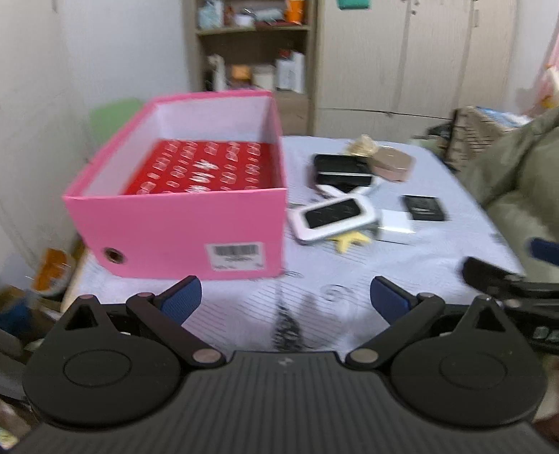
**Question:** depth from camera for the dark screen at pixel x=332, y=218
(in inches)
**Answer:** 12.3 inches.

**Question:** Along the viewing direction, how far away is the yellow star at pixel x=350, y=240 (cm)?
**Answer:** 30.2 centimetres.

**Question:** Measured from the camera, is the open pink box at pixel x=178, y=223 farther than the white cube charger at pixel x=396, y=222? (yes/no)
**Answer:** No.

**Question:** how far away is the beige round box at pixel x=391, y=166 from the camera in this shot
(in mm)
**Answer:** 408 millimetres.

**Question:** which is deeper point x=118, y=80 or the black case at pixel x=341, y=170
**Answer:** Point x=118, y=80.

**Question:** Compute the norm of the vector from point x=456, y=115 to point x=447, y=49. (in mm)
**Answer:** 451 millimetres.

